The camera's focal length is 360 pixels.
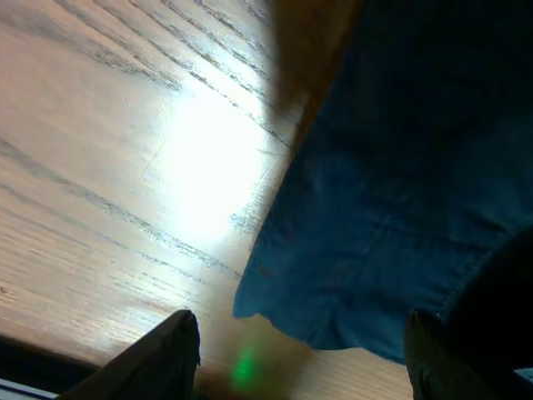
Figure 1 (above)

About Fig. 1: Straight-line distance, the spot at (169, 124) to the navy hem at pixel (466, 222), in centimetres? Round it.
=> 12cm.
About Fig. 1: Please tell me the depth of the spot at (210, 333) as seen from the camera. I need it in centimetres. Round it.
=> 21cm.
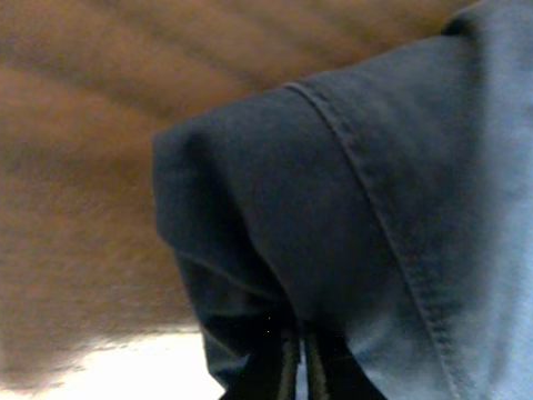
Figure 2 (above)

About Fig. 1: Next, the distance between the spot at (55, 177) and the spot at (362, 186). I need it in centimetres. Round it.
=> 13cm.
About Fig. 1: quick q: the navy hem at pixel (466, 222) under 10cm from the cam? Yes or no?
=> No.
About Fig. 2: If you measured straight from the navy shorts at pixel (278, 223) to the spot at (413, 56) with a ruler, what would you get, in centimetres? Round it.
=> 6cm.
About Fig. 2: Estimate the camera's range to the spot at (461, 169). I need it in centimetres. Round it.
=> 10cm.
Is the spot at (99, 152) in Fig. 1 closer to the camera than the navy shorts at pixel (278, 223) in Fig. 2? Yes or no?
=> No.
